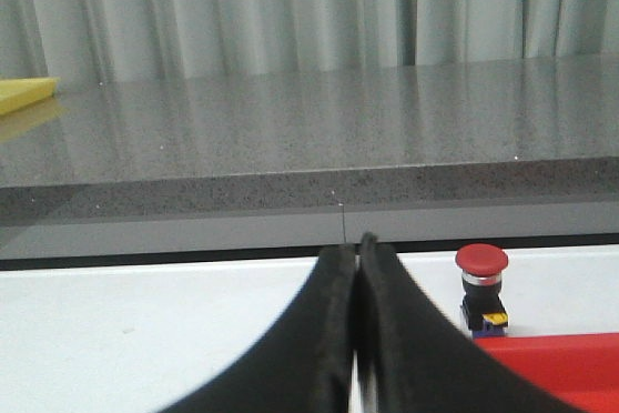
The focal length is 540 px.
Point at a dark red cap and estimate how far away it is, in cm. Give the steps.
Pixel: (481, 260)
Edge pixels: (456, 260), (507, 260)
Apparent size = 507 - 456 = 51 px
Real size ≈ 3.6 cm
Distance from the camera = focal length · real size / apparent size = 540 · 3.6 / 51 = 38.1 cm
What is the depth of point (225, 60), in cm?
115.0
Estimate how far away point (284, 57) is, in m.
1.13
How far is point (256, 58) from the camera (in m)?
1.10
